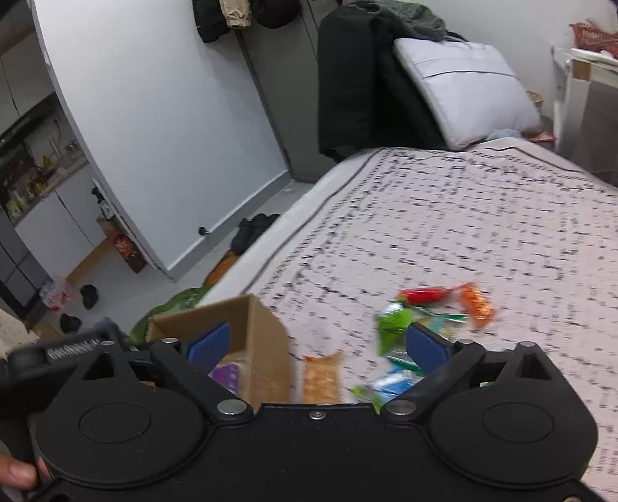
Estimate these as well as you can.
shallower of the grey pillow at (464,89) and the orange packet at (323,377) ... the orange packet
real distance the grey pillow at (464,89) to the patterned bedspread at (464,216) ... 31.8 cm
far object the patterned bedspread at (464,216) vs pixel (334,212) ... pixel (334,212)
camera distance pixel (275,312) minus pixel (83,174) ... -124.5 cm
